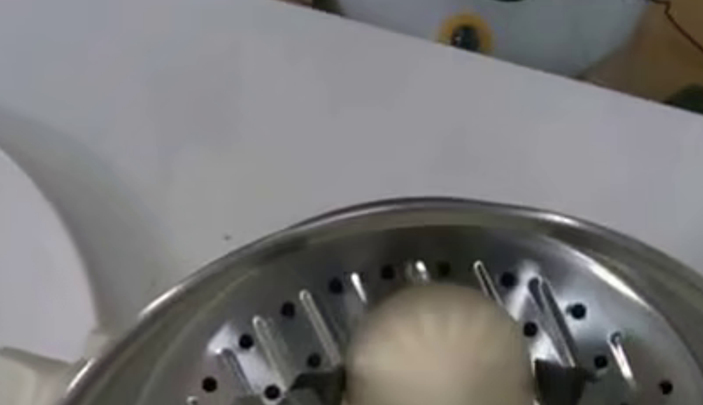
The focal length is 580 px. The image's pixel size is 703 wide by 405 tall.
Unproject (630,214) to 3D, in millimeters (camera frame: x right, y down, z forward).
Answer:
(195, 8, 383)

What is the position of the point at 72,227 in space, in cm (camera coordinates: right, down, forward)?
(-18.4, 1.8, 41.1)

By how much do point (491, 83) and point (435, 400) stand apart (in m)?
0.244

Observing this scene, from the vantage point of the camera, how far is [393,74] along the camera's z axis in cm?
39.6

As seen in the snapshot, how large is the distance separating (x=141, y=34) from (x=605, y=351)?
0.347 m

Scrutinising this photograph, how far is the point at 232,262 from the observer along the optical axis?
7.94 inches

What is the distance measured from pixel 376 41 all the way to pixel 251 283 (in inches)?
8.40

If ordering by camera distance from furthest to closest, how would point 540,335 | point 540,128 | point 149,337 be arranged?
point 540,128 > point 540,335 > point 149,337

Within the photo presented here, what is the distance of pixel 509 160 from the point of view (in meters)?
0.390

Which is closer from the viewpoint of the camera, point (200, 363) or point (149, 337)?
point (149, 337)

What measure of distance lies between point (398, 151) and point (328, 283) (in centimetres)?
16.7

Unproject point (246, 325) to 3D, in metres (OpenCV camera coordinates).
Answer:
(-0.044, 0.053, 0.251)

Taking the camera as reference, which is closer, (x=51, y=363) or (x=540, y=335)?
(x=51, y=363)

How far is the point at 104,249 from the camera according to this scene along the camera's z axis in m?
0.410

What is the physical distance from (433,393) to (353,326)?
0.049 metres

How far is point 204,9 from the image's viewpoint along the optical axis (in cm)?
40.5

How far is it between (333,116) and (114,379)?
0.244 metres

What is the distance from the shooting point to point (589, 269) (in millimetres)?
233

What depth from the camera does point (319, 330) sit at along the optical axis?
0.249m

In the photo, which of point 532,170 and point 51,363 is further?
point 532,170

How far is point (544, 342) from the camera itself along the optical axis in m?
0.242

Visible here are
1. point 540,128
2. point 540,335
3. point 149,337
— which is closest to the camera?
point 149,337

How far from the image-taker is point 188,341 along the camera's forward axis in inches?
9.77
